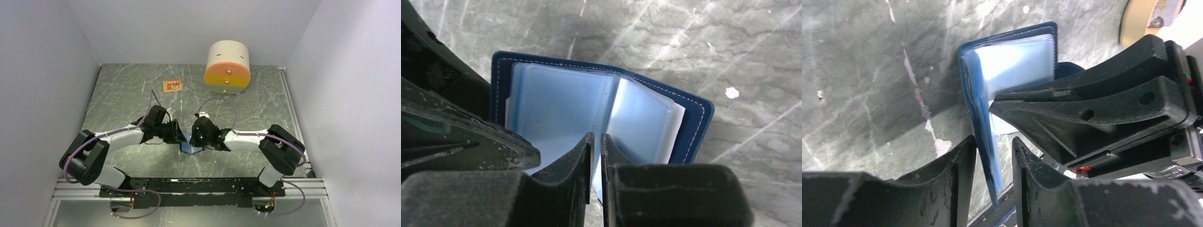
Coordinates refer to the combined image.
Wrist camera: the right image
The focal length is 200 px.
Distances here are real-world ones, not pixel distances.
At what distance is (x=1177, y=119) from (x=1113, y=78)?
1.70 inches

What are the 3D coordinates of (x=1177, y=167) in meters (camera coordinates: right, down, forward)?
(0.113, 0.034, 0.129)

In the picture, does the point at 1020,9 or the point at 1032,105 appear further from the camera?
the point at 1020,9

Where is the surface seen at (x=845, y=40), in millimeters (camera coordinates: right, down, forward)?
(-81, -39, 105)

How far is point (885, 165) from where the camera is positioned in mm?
148

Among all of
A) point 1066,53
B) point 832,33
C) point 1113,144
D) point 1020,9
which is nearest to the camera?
point 832,33

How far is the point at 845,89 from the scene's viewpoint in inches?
4.44

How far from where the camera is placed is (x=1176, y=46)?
0.12 metres

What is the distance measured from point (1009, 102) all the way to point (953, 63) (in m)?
0.05

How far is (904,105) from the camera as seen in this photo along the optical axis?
14.0 centimetres

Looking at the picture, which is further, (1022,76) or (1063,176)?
(1022,76)

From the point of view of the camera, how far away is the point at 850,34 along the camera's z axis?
10.5cm

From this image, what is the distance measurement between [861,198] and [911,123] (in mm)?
124

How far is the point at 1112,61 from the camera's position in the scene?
136mm

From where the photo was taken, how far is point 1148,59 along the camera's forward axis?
0.375ft

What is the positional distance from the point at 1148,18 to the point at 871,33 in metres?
0.39

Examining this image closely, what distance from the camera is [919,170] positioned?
0.280 feet
